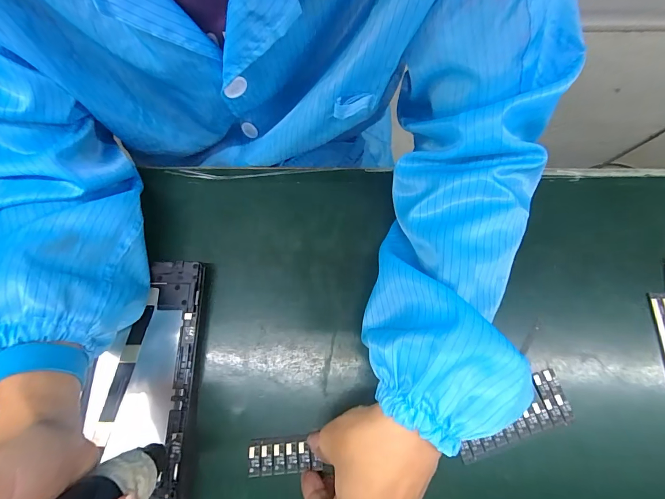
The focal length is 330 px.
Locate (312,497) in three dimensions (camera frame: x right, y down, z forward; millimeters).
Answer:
(-15, 179, 241)

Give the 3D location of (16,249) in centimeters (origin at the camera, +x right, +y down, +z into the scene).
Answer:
(-20.8, 0.0, 21.5)

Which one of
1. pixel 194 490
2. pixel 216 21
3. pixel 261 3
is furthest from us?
pixel 194 490

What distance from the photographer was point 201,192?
341mm

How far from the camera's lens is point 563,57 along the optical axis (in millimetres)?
235

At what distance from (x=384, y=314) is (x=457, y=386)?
0.068 meters

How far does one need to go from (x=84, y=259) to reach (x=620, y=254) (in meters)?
0.454

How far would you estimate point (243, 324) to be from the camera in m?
0.303

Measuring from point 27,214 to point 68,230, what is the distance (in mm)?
36

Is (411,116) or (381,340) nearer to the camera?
(381,340)

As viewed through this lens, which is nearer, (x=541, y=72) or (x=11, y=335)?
(x=11, y=335)

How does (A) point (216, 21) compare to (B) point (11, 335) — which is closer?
(B) point (11, 335)

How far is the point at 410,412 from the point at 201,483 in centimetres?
19.1

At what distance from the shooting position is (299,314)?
1.000ft

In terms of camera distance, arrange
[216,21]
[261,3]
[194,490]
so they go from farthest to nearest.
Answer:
[194,490], [216,21], [261,3]

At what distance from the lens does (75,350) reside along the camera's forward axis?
221 millimetres

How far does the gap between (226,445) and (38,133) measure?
0.289 metres

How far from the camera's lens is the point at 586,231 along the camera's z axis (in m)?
0.316

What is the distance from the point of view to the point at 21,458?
14.7cm

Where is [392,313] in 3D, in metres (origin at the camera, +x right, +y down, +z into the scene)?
(0.042, 0.045, 0.237)

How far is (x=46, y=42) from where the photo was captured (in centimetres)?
22.3

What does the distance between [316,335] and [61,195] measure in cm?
23.4

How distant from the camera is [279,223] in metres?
0.333
